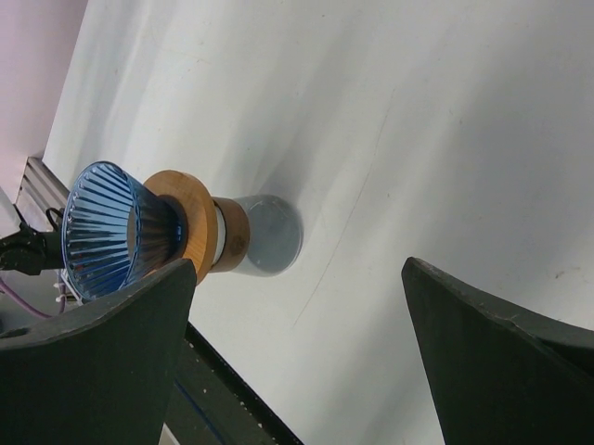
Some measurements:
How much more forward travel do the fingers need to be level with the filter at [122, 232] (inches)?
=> approx. 3.9 in
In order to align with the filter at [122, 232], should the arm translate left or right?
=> left
